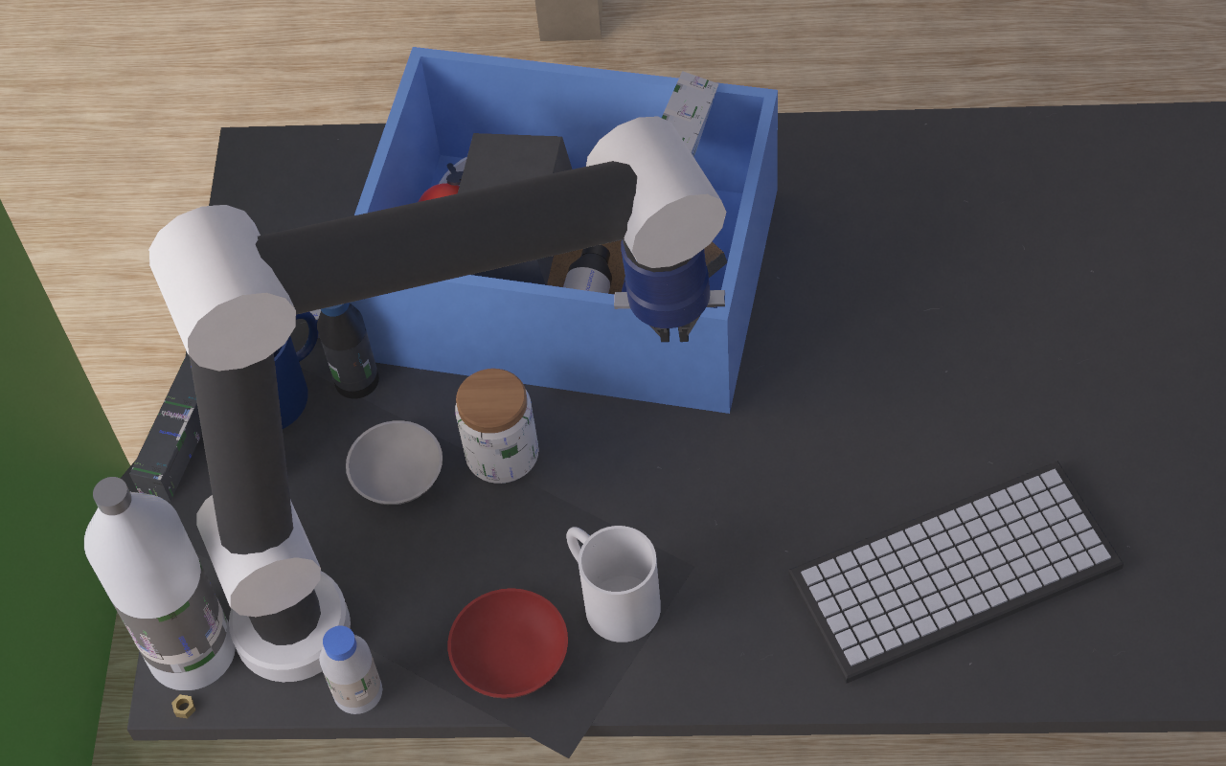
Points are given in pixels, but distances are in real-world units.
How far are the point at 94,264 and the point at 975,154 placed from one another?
63.83 inches

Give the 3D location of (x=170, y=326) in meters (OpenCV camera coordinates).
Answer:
(-0.700, -0.090, 3.328)

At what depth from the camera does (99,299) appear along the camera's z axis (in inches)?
132.50

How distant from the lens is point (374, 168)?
2.191 metres

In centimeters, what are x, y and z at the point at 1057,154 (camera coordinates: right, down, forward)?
(49.9, -25.6, 236.3)

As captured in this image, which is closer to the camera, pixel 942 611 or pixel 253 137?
pixel 942 611

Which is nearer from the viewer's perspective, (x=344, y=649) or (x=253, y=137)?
(x=344, y=649)

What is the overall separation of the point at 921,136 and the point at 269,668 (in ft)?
3.113

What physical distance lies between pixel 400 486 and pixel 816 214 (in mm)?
559

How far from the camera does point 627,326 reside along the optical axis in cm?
210.4

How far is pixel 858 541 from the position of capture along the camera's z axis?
2.095 metres

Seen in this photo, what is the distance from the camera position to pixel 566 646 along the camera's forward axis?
6.665 ft

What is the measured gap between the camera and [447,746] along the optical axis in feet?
9.531

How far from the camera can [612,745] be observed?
289.1 cm

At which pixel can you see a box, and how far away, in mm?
[170, 439], 2173 mm

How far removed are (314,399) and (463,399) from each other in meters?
0.222

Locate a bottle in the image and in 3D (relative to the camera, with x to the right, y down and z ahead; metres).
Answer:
(158, 586), at (-0.409, 0.183, 1.893)

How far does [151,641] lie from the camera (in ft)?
6.475

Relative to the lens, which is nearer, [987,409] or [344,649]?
[344,649]
